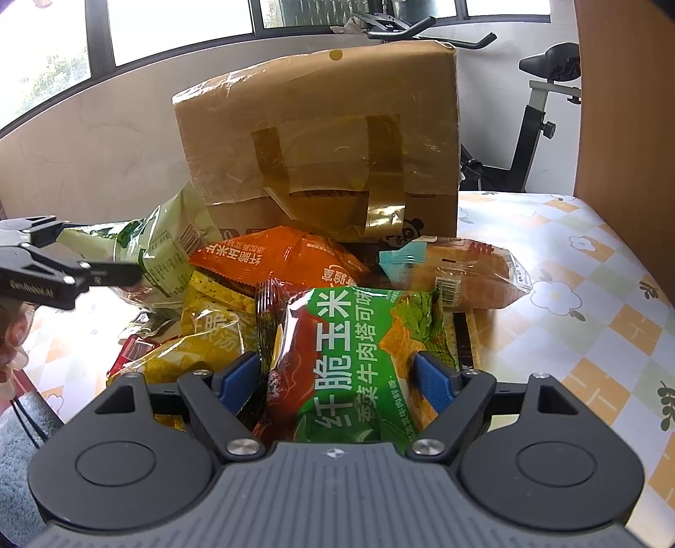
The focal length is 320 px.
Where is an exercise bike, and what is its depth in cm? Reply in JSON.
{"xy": [554, 65], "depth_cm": 52.3}
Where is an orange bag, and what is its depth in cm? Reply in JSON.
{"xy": [287, 253], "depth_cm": 21.6}
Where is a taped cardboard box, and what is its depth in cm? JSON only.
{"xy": [350, 138], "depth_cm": 25.1}
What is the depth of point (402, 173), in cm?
25.8
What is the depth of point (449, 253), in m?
0.20
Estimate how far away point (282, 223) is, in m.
0.33
